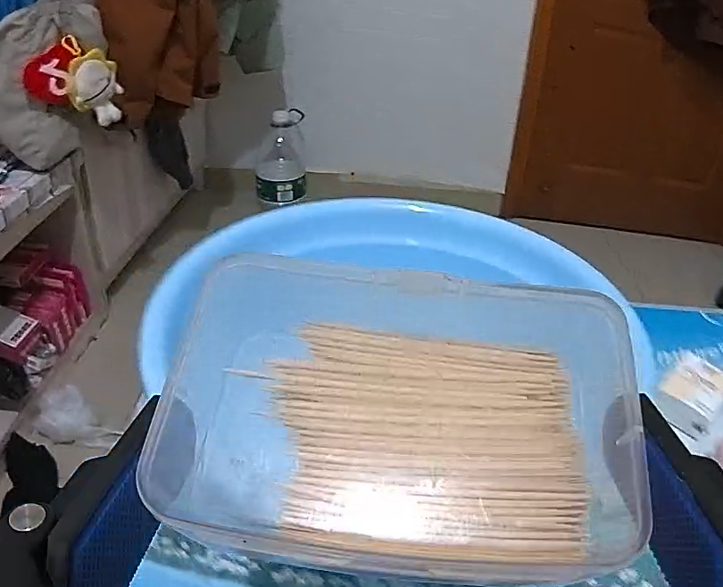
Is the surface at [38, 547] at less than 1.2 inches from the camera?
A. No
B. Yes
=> A
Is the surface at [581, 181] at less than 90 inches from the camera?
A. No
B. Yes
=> B
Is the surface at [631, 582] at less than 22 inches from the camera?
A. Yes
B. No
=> A
